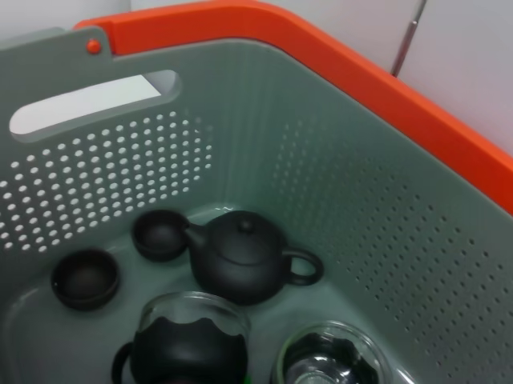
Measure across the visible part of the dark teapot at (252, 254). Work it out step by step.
True span ≈ 7.1 cm
Opposite edges: (240, 211), (266, 298)
Span in the image = sqrt((266 - 240)^2 + (298 - 211)^2) = 91 px
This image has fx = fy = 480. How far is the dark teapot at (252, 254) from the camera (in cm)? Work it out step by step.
Distance from the camera = focal length * true span / span in the image = 480 * 7.1 / 91 = 37.5 cm
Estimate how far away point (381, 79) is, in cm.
29.2
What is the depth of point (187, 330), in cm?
29.3
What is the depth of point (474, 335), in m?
0.310
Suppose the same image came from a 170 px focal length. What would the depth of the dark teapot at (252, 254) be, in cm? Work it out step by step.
Distance from the camera = focal length * true span / span in the image = 170 * 7.1 / 91 = 13.3 cm
